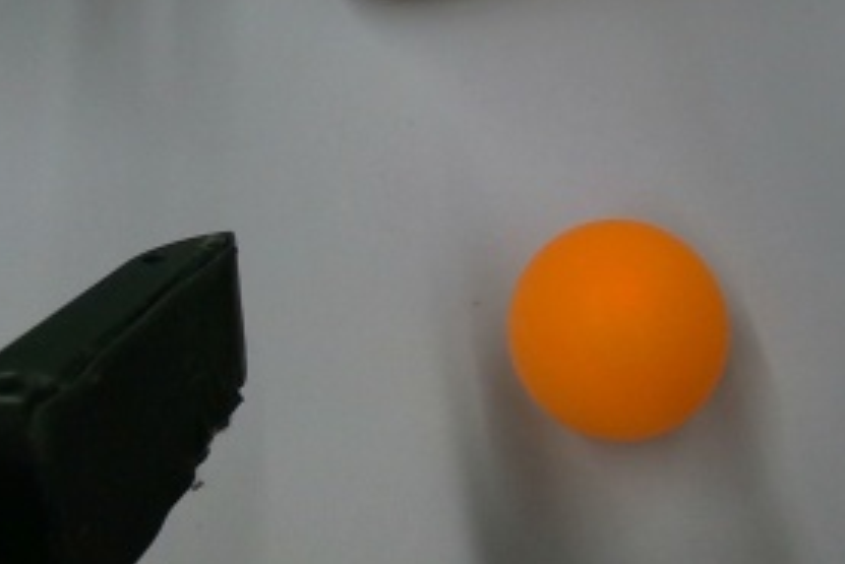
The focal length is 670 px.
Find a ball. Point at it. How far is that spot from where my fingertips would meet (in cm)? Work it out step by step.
Where the fingertips would meet: pixel (551, 242), depth: about 11.2 cm
Ball: pixel (617, 330), depth: about 10.7 cm
Ahead = object depth - fingertip depth = 10.7 - 11.2 = -0.5 cm
Right of the fingertips: about 1.0 cm
Down from the fingertips: about 1.4 cm
Straight-line distance = sqrt(ahead^2 + right^2 + down^2) = sqrt((-0.5)^2 + 1.0^2 + 1.4^2) = 1.8 cm
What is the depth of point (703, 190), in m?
0.156
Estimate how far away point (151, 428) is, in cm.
6.6
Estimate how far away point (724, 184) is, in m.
0.156
